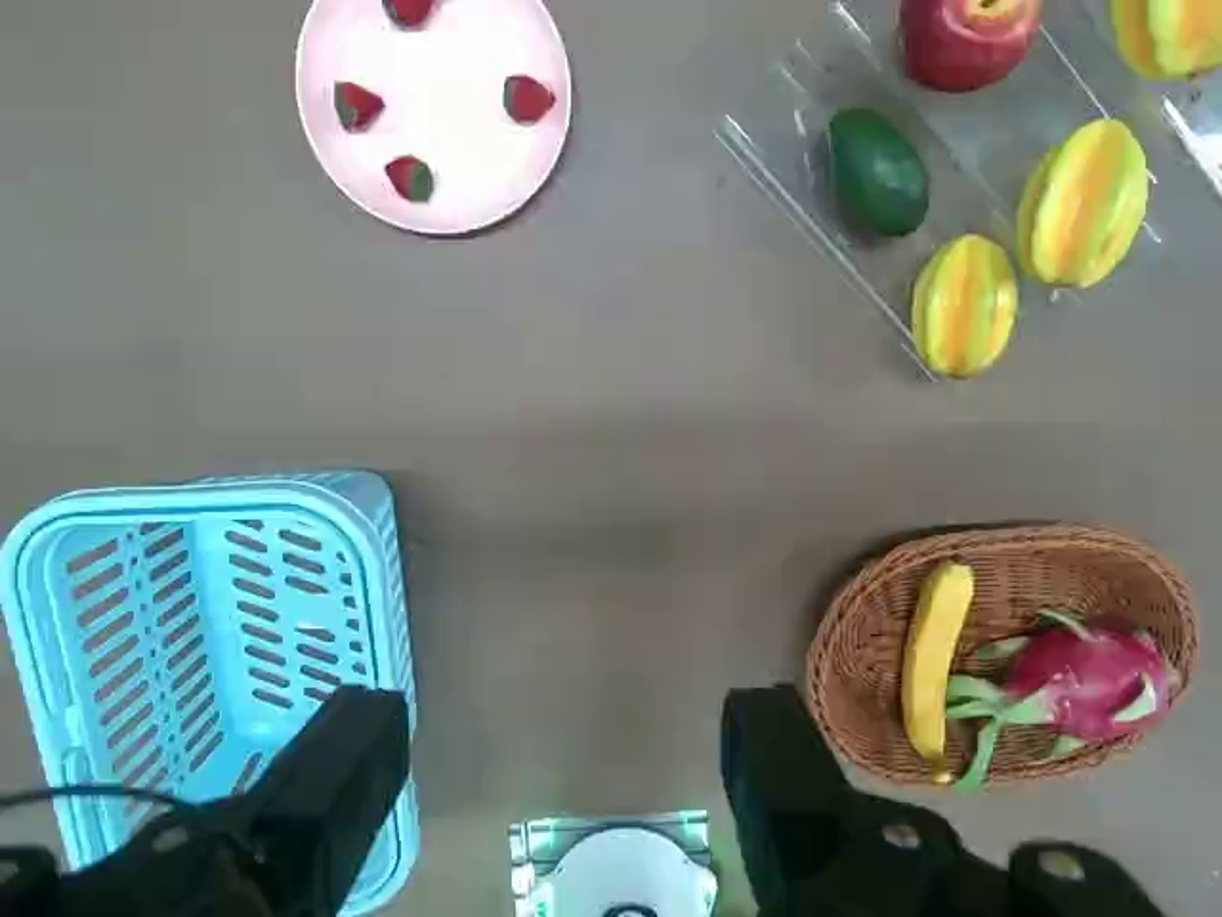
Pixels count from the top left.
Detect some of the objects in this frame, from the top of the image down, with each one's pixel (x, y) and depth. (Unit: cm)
pink plate: [440, 81]; 54.6 cm
red strawberry: [526, 100]; 53.7 cm
red strawberry: [356, 107]; 53.1 cm
clear plastic tray: [776, 132]; 57.5 cm
red strawberry: [409, 176]; 54.9 cm
green avocado: [879, 180]; 50.9 cm
yellow banana: [946, 597]; 61.7 cm
blue plastic basket: [174, 640]; 59.4 cm
brown wicker basket: [856, 652]; 67.7 cm
pink dragon fruit: [1100, 679]; 60.4 cm
white electronic device: [652, 866]; 68.4 cm

